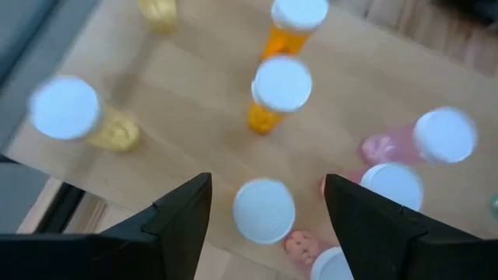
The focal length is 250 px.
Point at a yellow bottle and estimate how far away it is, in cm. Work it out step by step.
Pixel: (70, 115)
Edges: (80, 139), (91, 87)
Apparent size = √((91 − 80)² + (139 − 87)²) = 53 px
Real size ≈ 2.3 cm
Depth = focal length × real size ÷ apparent size = 250 × 2.3 ÷ 53 = 10.8 cm
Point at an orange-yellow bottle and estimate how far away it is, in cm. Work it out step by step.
Pixel: (282, 84)
Edges: (251, 85), (303, 106)
Apparent size = √((303 − 251)² + (106 − 85)²) = 56 px
Real size ≈ 2.5 cm
Depth = focal length × real size ÷ apparent size = 250 × 2.5 ÷ 56 = 11.2 cm
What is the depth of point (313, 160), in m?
0.167
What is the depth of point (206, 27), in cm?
17.8
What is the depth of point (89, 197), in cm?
28.0
